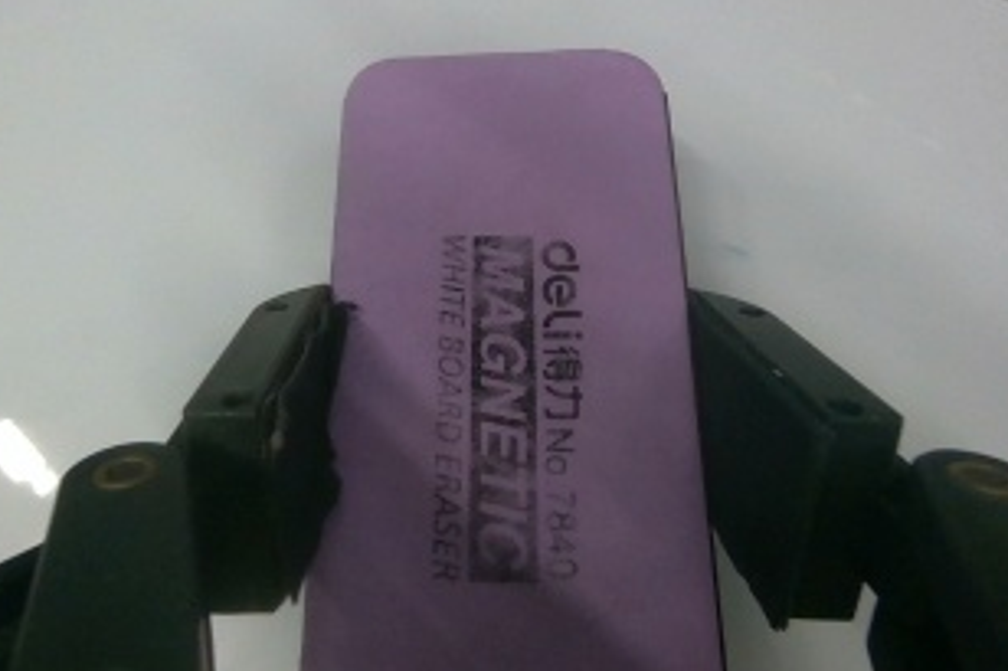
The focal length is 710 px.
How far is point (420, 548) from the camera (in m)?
0.078
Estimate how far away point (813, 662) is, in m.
0.106
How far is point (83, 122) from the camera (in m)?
0.151
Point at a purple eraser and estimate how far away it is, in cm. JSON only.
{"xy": [515, 567], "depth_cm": 7.7}
